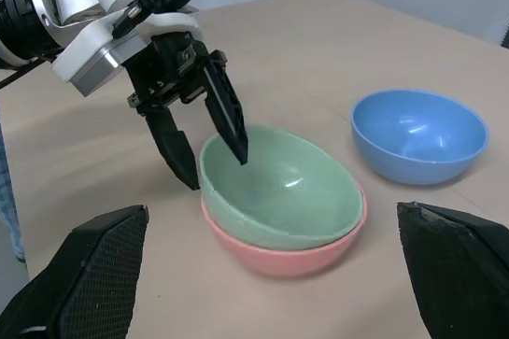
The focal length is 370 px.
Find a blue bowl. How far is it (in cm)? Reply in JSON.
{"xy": [417, 137], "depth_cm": 41.1}
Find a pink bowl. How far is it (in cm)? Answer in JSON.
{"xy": [277, 263], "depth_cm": 26.3}
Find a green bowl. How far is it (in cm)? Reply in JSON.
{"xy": [292, 199], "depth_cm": 34.0}
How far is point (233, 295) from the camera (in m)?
0.28
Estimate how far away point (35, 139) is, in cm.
45.2
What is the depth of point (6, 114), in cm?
49.7
